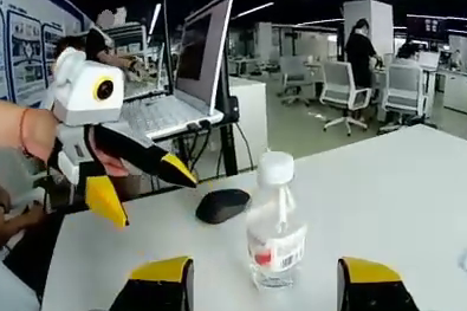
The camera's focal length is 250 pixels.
Prompt: To slide the bottle at x=277, y=234 toward the laptop, which way should I push it, right or left, from the camera's view?
Response: Left

Prompt: If the bottle at x=277, y=234 were shoved sideways into the laptop, which side of the bottle at x=277, y=234 would take the hit, right or left, as the camera sees it?
Response: Left

Prompt: Relative to the bottle at x=277, y=234, does the black mouse belong to the foreground or the background of the shot?
Response: The background

